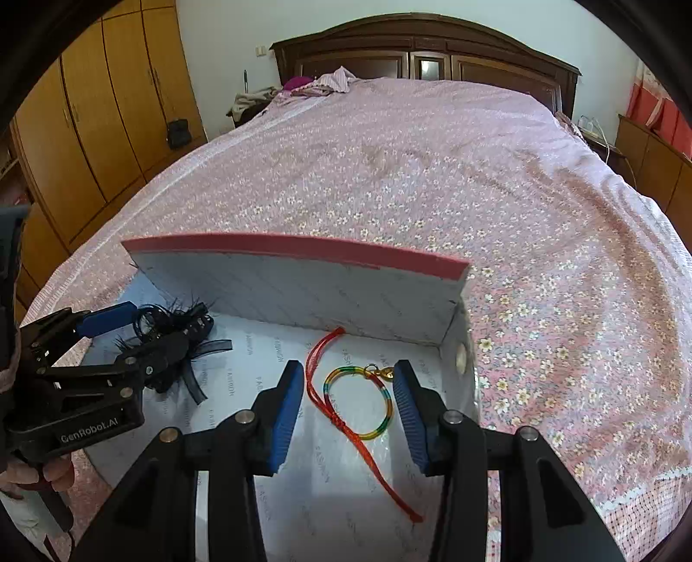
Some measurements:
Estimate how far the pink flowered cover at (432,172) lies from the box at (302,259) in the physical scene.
about 29.8 centimeters

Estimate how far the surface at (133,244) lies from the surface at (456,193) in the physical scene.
about 36.4 centimeters

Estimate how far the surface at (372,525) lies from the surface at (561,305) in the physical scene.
about 21.8 centimeters

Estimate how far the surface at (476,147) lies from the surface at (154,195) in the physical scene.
about 71.3 centimeters

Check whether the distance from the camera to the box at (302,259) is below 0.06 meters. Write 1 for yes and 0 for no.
0

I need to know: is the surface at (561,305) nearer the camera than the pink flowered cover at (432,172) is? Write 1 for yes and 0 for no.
1

